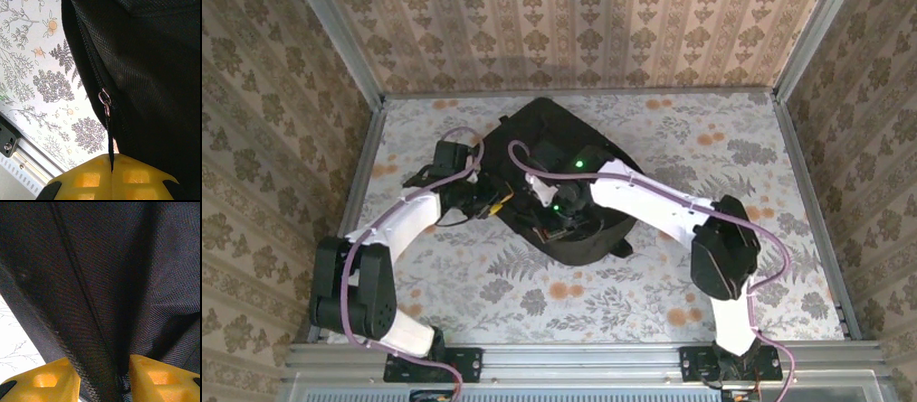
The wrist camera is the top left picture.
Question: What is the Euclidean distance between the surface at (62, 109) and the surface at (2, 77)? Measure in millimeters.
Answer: 125 millimeters

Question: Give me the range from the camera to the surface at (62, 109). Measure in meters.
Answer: 0.254 meters

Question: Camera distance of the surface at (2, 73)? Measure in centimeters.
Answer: 28.4 centimeters

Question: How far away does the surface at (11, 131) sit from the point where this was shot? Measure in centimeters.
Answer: 30.6 centimeters

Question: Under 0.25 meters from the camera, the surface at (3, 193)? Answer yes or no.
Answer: no

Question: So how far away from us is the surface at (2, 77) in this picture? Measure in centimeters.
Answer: 28.6 centimeters

